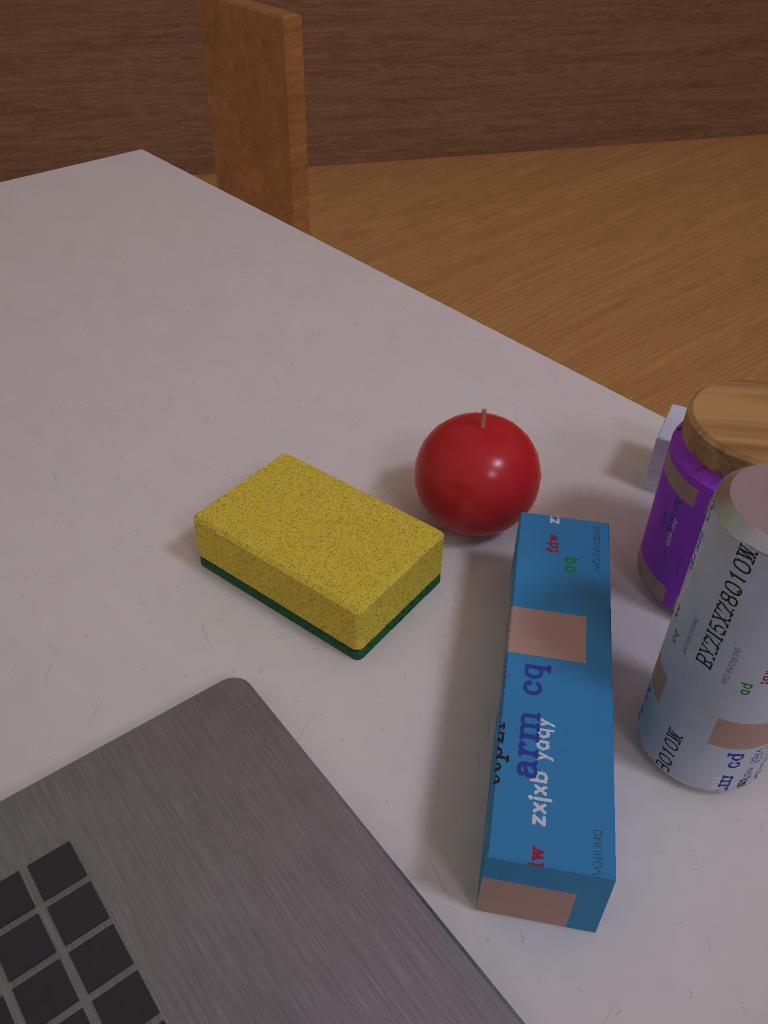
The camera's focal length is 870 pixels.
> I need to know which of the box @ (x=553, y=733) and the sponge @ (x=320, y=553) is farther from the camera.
sponge
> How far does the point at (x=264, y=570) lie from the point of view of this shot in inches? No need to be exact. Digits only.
16
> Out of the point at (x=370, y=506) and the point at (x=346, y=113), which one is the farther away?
point at (x=346, y=113)
